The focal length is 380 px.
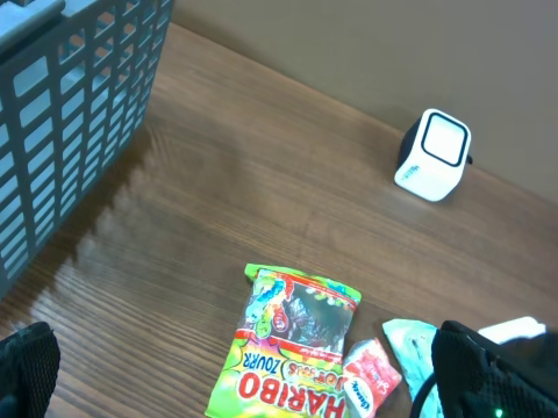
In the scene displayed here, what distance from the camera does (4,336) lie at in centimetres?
31.5

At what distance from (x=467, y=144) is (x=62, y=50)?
0.595 meters

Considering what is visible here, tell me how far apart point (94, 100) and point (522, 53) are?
2.012 feet

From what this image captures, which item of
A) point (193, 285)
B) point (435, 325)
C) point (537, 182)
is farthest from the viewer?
point (537, 182)

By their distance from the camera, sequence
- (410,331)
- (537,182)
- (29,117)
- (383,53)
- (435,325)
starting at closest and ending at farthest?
(29,117), (410,331), (435,325), (383,53), (537,182)

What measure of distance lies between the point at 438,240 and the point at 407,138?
187 millimetres

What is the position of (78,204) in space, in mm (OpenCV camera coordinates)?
(-228, -5, 410)

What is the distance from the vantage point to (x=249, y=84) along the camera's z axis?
0.652 meters

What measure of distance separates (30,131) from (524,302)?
0.658 metres

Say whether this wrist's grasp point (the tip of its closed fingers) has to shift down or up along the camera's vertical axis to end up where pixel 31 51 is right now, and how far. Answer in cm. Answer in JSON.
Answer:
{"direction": "up", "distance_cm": 11.2}

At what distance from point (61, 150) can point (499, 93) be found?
0.659 meters

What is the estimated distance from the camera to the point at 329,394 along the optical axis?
360mm

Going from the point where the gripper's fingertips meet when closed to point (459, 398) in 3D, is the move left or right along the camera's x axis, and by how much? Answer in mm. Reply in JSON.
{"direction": "right", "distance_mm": 50}

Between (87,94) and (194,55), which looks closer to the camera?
(87,94)

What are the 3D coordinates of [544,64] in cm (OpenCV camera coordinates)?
(39.8, -21.8, 59.7)

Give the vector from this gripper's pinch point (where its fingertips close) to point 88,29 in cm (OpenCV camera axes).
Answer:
(-10.8, -14.4, 12.6)

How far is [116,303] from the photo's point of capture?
0.367 metres

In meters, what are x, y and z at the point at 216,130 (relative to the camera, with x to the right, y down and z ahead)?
(-0.093, -0.117, 0.557)

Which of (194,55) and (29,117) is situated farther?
(194,55)

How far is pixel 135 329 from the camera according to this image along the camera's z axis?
36.0 cm

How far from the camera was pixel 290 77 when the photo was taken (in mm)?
706

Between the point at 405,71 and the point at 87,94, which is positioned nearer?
the point at 87,94

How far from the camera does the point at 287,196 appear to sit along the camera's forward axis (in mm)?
533

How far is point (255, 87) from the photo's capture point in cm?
65.1

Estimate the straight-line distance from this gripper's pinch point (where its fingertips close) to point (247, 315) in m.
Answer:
0.296

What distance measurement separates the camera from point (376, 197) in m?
0.599

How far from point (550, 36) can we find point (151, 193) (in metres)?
0.600
